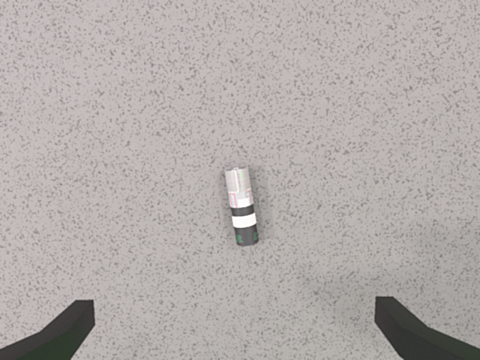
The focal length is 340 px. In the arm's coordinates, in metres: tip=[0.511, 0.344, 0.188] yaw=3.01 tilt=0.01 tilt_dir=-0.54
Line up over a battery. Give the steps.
Battery: at (241, 205)
Where the gripper would land: (236, 203)
Offset right in the picture ≈ 0.005 m
Offset up in the picture ≈ -0.002 m
Picture right, in the arm's axes = (cos(yaw), sin(yaw)) = (cos(3.01), sin(3.01)) = (-0.991, 0.131)
Picture up, in the arm's axes = (-sin(yaw), cos(yaw)) = (-0.131, -0.991)
Move = offset right × picture right + offset up × picture up = 0.005 × (-0.991, 0.131) + (-0.002) × (-0.131, -0.991) = (-0.005, 0.003) m
New position = tip + move = (0.511, 0.344) + (-0.005, 0.003) = (0.506, 0.347) m
Distance to move = √((-0.005)² + 0.003²) = 0.006 m
Lined up before the move (within 0.02 m)? 0.006 < 0.02, so yes
